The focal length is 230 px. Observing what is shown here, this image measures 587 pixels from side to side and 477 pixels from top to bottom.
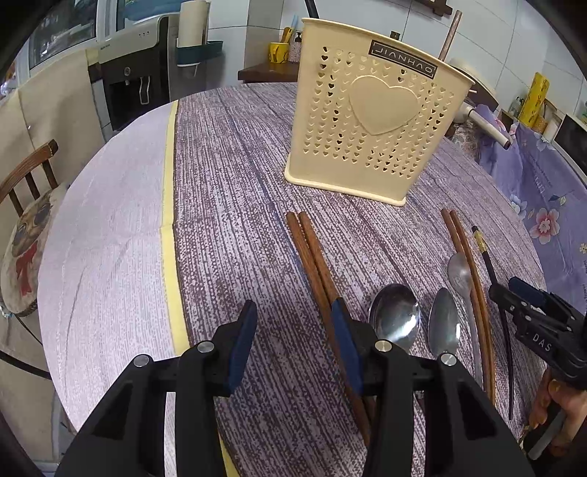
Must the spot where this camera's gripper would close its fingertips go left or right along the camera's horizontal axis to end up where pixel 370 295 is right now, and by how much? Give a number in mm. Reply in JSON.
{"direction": "right", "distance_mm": 55}

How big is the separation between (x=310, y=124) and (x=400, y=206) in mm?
128

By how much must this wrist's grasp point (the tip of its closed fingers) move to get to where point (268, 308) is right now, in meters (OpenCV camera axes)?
(-0.016, 0.005, 0.008)

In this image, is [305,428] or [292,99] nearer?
[305,428]

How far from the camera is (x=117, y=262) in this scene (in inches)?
5.41

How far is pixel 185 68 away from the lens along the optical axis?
477 millimetres

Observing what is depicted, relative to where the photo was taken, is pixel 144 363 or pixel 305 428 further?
pixel 305 428

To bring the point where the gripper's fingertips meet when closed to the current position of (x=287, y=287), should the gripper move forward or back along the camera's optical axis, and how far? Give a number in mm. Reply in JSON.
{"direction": "forward", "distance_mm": 19}

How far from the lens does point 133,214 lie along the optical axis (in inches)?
6.52

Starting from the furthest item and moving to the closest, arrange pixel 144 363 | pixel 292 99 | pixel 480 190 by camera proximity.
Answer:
pixel 292 99 > pixel 480 190 > pixel 144 363

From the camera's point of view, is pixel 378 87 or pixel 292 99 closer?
pixel 378 87

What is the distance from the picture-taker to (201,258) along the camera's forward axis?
153mm

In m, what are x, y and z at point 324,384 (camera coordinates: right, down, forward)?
(0.018, 0.081, 0.114)

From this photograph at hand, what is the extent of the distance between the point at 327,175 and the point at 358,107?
75mm

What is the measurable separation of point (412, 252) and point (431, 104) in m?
0.131

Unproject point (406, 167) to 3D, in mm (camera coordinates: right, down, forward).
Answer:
(105, -74, 182)

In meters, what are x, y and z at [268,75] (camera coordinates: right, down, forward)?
(-0.087, -0.576, 0.594)

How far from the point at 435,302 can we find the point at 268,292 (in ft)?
0.396

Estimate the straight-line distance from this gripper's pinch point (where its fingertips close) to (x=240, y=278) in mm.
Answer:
43

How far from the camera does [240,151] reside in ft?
0.784

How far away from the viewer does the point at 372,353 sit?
0.072 m

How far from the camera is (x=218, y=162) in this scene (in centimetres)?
21.9

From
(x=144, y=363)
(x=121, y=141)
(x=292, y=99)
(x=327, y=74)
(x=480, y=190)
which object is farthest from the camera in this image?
(x=292, y=99)

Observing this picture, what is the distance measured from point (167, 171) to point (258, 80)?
2.084 feet

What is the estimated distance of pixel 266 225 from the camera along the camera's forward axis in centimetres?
17.8

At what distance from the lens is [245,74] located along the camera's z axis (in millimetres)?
599

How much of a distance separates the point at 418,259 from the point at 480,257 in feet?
0.353
